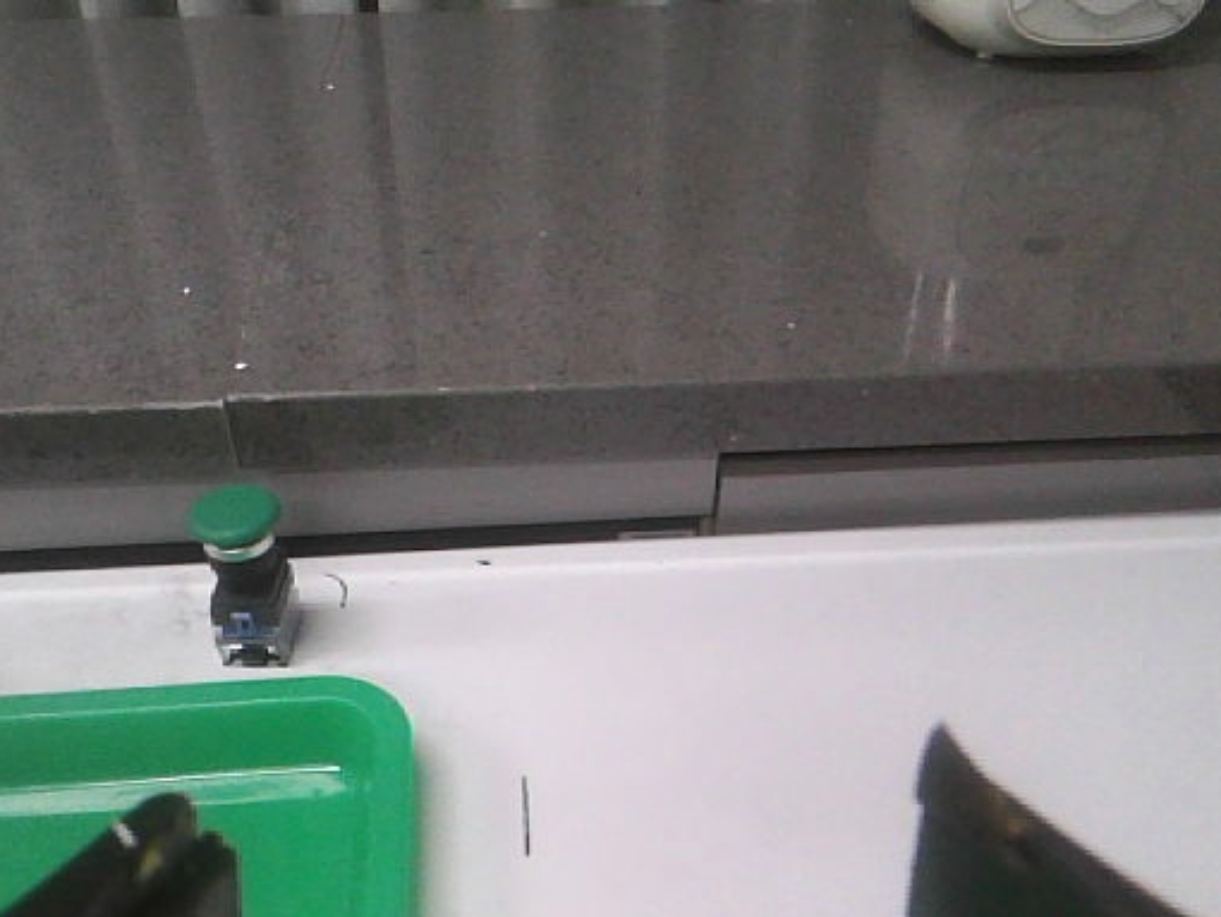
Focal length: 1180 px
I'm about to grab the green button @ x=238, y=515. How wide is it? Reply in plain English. About 3.7 cm, judging by the image.
